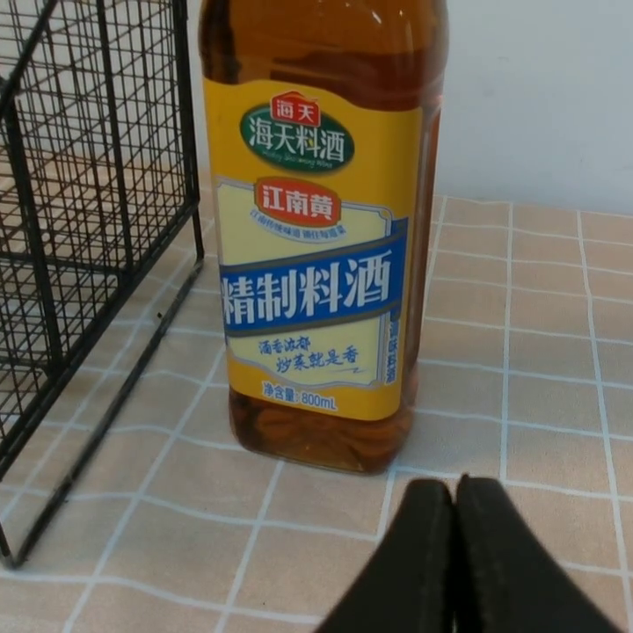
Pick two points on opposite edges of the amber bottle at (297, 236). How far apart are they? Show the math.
True size ≈ 8.1 cm
Edge pixels: (216, 236), (428, 236)
Apparent size = 428 − 216 = 212 px
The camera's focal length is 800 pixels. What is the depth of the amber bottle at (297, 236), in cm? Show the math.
Depth = focal length × true size / apparent size = 800 × 8.1 / 212 = 30.6 cm
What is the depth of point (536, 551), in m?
0.092
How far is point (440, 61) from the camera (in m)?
0.269
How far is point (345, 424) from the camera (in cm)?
34.2
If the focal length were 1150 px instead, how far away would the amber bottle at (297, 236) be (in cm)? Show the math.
Depth = focal length × true size / apparent size = 1150 × 8.1 / 212 = 43.9 cm
